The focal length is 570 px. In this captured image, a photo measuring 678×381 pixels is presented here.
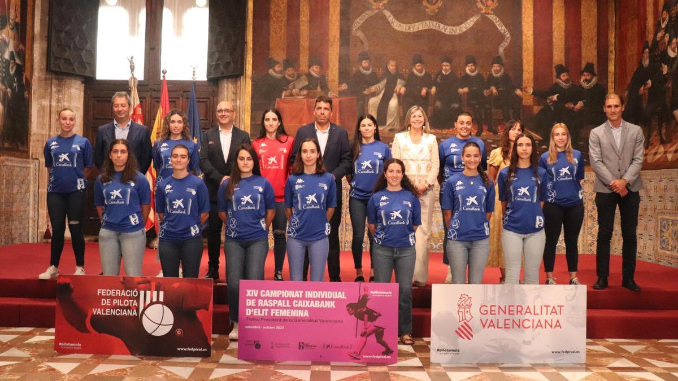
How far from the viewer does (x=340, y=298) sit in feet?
13.6

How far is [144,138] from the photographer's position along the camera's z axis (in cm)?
547

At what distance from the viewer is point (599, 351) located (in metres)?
4.68

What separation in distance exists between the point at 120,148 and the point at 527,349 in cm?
359

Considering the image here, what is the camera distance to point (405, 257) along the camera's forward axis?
452 centimetres

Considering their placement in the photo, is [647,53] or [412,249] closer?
[412,249]

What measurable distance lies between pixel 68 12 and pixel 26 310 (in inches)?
224

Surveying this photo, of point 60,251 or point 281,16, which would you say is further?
point 281,16

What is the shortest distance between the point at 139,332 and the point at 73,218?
1595mm

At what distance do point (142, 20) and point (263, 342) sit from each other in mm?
7272

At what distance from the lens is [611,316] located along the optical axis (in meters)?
5.12

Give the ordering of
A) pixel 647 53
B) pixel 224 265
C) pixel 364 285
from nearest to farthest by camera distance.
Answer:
pixel 364 285 < pixel 224 265 < pixel 647 53

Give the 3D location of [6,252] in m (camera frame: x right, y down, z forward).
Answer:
(-4.37, 0.82, 7.43)

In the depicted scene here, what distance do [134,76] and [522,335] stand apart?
23.3ft

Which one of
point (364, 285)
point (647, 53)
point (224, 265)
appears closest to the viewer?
point (364, 285)

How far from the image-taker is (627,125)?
18.2 feet

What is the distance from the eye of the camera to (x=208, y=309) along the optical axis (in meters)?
4.17

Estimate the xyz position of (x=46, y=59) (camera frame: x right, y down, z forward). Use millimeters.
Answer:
(-4687, -2101, 9062)

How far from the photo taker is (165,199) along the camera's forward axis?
4.58 m

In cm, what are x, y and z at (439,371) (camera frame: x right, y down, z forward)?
(73, 131, 410)

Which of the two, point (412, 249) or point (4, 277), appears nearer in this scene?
point (412, 249)

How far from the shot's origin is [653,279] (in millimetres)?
6219

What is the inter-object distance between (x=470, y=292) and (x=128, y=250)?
2738 millimetres
